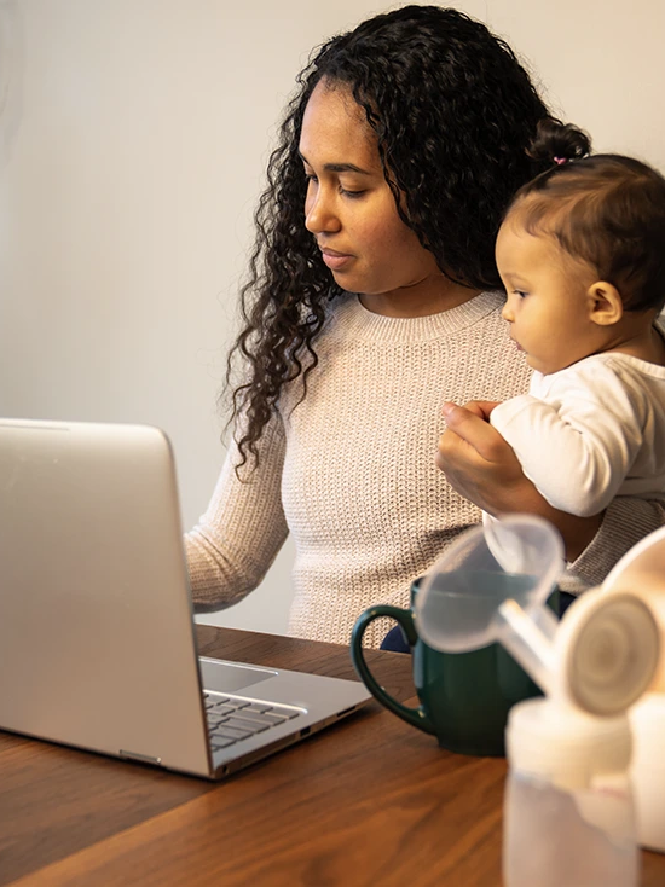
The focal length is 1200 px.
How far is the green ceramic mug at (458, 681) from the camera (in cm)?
78.6
